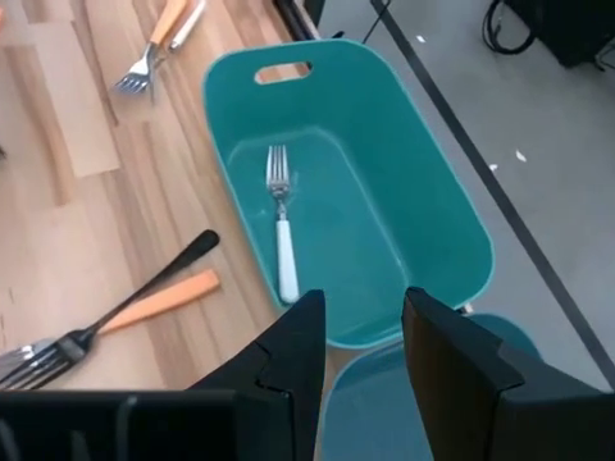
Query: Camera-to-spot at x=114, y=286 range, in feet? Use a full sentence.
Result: The photo places the spot at x=114, y=286 at a depth of 1.3 feet.
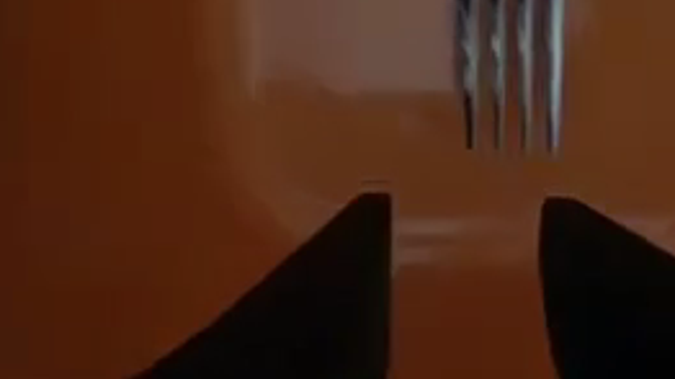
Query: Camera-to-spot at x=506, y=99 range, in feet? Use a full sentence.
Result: The photo places the spot at x=506, y=99 at a depth of 0.7 feet.
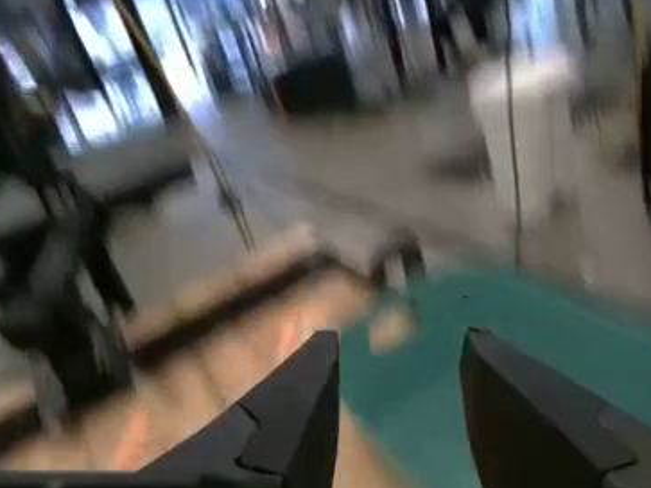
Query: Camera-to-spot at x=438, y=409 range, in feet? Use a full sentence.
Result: The photo places the spot at x=438, y=409 at a depth of 1.8 feet.
